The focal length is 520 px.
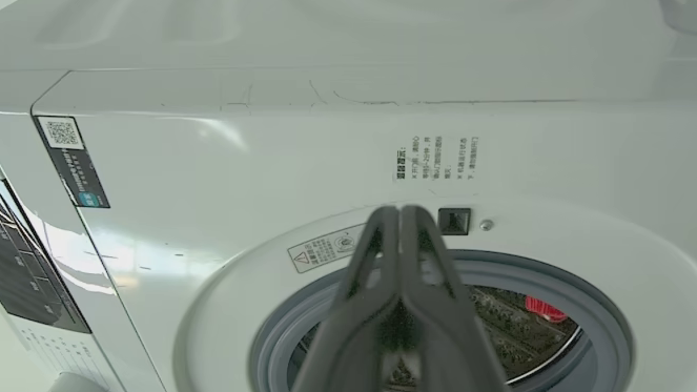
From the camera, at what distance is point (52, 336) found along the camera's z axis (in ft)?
1.481

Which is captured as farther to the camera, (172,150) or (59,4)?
(59,4)

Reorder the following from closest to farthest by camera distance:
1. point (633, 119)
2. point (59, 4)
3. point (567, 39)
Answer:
point (633, 119) → point (567, 39) → point (59, 4)

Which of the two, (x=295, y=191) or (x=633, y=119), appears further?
(x=295, y=191)

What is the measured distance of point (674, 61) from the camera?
306mm

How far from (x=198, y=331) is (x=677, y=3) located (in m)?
0.478

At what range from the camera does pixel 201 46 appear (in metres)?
0.356

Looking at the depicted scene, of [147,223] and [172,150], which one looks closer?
[172,150]

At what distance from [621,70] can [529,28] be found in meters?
0.085

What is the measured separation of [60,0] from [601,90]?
43.0 cm

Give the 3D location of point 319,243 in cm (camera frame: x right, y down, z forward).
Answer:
(-2.1, 3.3, 37.2)

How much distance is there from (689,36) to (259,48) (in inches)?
11.74

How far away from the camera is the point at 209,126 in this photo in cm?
29.7

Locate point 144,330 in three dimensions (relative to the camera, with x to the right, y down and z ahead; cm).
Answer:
(-15.9, 10.5, 42.0)

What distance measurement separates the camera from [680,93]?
27.2cm

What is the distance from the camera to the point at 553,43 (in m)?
0.339

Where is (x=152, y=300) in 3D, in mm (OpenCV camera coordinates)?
(-144, 77, 395)

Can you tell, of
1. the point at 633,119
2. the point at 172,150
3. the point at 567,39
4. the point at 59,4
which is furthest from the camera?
the point at 59,4

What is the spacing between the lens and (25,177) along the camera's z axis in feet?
1.096

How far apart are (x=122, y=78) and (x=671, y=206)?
0.348 m

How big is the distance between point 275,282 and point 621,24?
32.2cm

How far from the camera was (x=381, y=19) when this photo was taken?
15.34 inches

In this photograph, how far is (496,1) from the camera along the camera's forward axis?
16.51 inches
